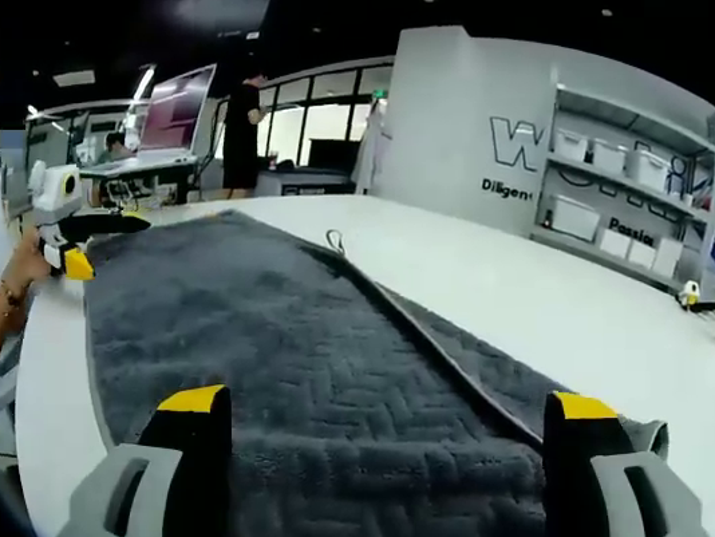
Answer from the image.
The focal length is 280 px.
<question>Now find how far pixel (343, 107) is from pixel (524, 358).
A: 4.51 metres
B: 2.95 metres</question>
<answer>A</answer>
<question>Now find how far pixel (319, 106) is from pixel (577, 130).
A: 3.88 metres
B: 2.27 metres</question>
<answer>A</answer>
<question>Now find how far pixel (512, 81) is from pixel (512, 48).
A: 0.73 metres
B: 0.22 metres
C: 0.40 metres</question>
<answer>C</answer>
<question>Which one's further back, pixel (577, 130) or pixel (343, 107)?
A: pixel (343, 107)
B: pixel (577, 130)</question>
<answer>A</answer>
<question>does pixel (319, 106) exceed 2 metres in distance from the camera
A: No
B: Yes</question>
<answer>B</answer>
<question>What depth does the camera see pixel (512, 48) at?
A: 1.26 metres
B: 4.00 metres
C: 2.72 metres
D: 1.85 metres</question>
<answer>D</answer>
<question>Are the camera and pixel (512, 81) separated by more than 1 metre?
A: No
B: Yes</question>
<answer>B</answer>
<question>How far into the scene is pixel (524, 358), counting from the camera?
A: 0.22 metres
B: 0.14 metres</question>
<answer>A</answer>
